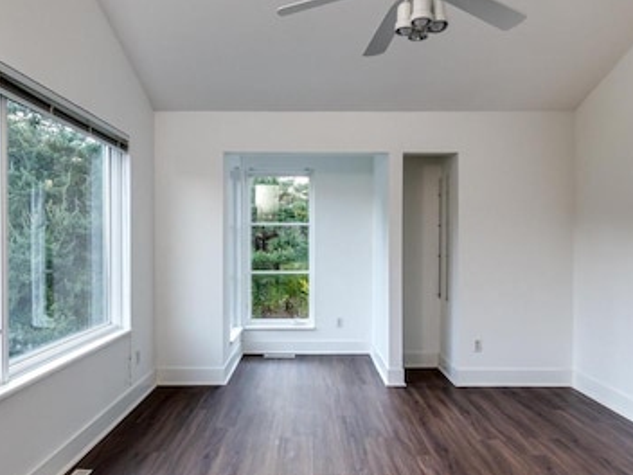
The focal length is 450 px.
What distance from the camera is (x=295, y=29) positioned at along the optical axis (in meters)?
3.38

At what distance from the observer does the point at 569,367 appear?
13.9 ft

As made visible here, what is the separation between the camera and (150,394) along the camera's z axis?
12.9ft

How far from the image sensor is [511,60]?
145 inches

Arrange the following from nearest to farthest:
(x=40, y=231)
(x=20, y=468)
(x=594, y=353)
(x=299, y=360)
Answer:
(x=20, y=468) → (x=40, y=231) → (x=594, y=353) → (x=299, y=360)

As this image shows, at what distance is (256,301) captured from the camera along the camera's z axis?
547 cm

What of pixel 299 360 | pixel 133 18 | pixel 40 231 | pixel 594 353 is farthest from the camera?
pixel 299 360

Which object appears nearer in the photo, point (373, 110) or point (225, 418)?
point (225, 418)

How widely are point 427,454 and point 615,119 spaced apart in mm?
3009

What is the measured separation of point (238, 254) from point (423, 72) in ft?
9.12

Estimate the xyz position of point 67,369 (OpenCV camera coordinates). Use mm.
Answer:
(-1478, 787, 2649)

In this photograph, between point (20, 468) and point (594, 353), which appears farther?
point (594, 353)

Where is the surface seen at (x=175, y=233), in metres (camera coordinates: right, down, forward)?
(-1.32, -0.04, 4.21)

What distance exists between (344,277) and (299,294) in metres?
0.58

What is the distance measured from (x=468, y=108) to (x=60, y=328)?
12.4 ft

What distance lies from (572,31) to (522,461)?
3034 millimetres

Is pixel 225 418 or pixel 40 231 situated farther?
pixel 225 418

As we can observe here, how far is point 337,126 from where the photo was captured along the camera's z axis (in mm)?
4272

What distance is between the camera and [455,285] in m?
4.33

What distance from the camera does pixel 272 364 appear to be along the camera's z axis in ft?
16.1

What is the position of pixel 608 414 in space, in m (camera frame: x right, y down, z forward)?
(2.29, 1.40, 3.55)

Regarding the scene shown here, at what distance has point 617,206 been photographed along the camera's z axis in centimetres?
370

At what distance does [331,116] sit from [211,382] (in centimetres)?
272
